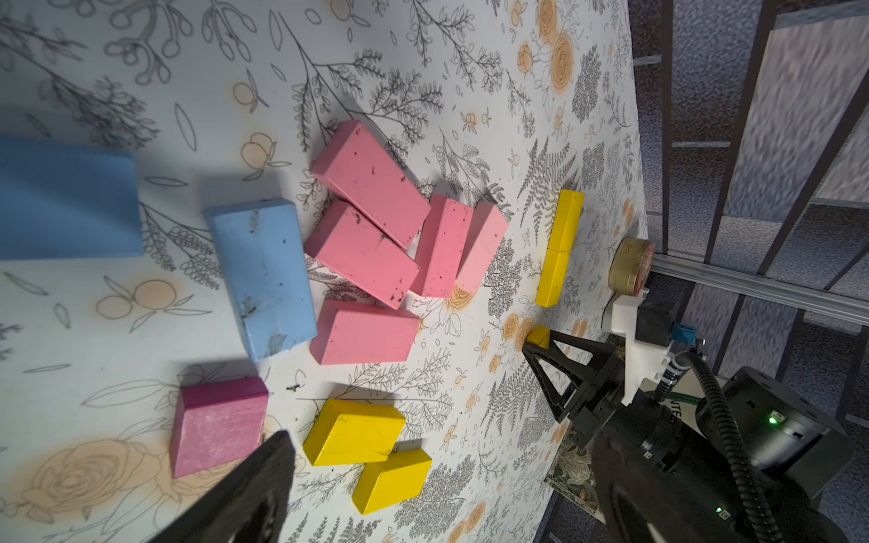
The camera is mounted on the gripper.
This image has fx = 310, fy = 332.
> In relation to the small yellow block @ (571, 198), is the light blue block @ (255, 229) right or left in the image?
Left.
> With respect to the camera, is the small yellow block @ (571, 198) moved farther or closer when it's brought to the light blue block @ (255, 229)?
Closer.
